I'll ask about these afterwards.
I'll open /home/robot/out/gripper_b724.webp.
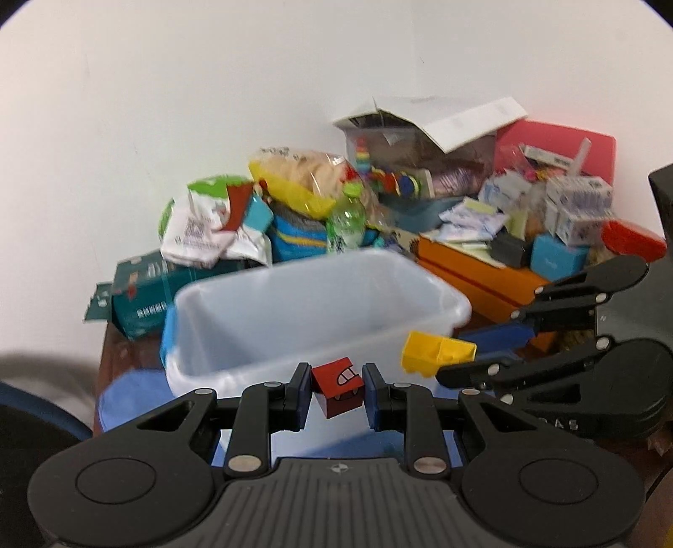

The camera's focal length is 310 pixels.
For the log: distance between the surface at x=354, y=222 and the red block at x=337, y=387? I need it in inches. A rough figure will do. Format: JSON {"value_in": 15}
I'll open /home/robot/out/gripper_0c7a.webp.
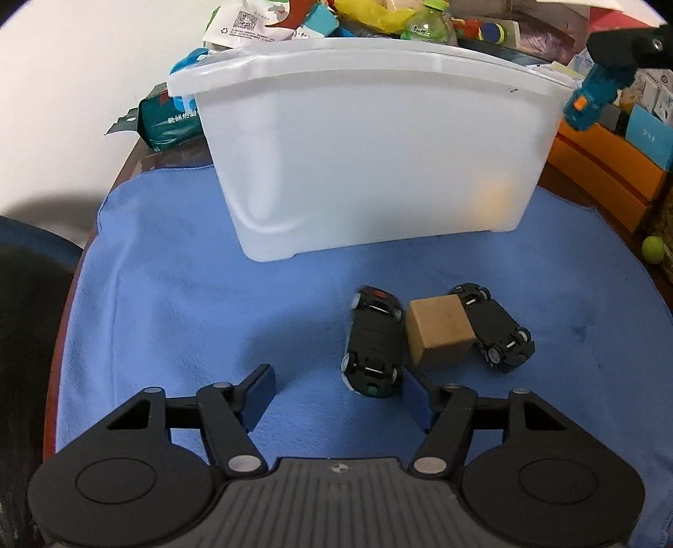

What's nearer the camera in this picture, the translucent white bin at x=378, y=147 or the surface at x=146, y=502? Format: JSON {"value": "surface at x=146, y=502"}
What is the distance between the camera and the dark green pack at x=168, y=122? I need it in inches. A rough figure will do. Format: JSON {"value_in": 15}
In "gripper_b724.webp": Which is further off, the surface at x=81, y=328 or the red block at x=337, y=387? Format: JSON {"value": "surface at x=81, y=328"}
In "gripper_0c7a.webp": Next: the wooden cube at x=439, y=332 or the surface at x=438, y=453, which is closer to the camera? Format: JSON {"value": "surface at x=438, y=453"}
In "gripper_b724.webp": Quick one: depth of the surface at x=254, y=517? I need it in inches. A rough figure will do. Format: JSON {"value_in": 2}
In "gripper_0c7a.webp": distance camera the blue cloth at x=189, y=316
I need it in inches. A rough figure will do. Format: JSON {"value_in": 7}
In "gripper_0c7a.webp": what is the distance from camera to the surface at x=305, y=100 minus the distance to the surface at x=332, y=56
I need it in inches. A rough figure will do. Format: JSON {"value_in": 1}
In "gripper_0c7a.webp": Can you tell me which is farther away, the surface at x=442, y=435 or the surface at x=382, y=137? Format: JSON {"value": "surface at x=382, y=137"}
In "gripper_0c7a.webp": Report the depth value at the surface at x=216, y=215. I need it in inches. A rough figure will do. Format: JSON {"value_in": 10}
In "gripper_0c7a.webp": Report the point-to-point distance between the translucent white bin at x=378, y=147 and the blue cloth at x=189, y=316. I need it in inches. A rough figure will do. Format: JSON {"value_in": 6}
